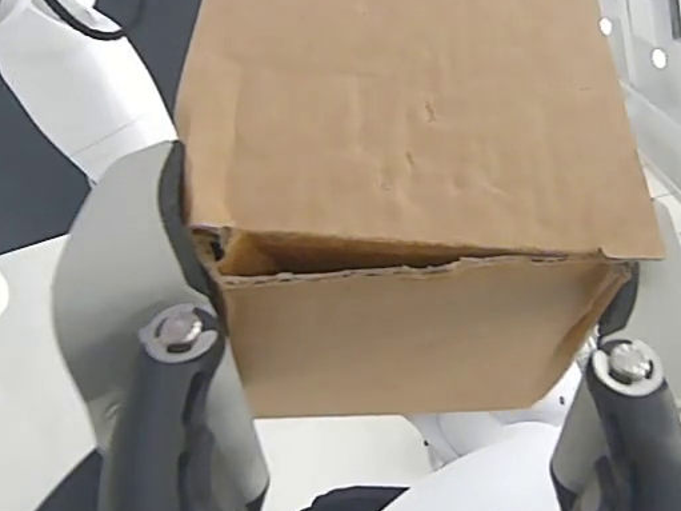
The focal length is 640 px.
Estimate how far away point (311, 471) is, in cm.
351.3
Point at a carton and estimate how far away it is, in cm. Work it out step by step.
Pixel: (413, 120)
Edge pixels: (185, 172), (639, 164)
Size in pixels = sqrt((639 - 185)^2 + (172 - 164)^2) = 454 px
Actual size ≈ 7.7 cm
Depth = focal length * actual size / size in pixels = 640 * 7.7 / 454 = 10.9 cm
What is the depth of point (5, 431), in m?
1.55
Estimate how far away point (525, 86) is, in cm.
11.8
